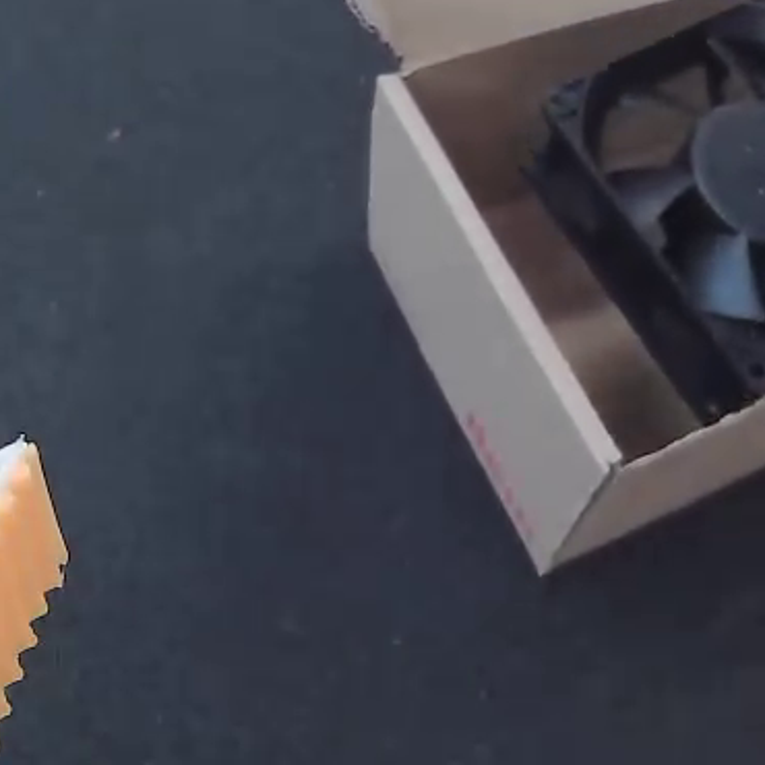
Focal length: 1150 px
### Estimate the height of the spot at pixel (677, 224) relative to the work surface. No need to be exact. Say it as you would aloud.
eighty-seven millimetres

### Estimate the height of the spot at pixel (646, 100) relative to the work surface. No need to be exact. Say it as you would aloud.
eighty millimetres

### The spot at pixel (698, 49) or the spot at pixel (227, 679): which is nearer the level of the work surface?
the spot at pixel (227, 679)

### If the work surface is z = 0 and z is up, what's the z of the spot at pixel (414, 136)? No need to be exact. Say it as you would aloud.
eighty-eight millimetres

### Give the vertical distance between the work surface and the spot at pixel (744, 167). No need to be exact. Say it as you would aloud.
ninety-eight millimetres

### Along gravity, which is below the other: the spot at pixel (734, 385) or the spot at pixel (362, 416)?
the spot at pixel (362, 416)

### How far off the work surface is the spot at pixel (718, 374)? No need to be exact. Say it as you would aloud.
seventy-two millimetres

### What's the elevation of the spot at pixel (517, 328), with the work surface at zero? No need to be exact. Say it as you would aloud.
eighty-seven millimetres

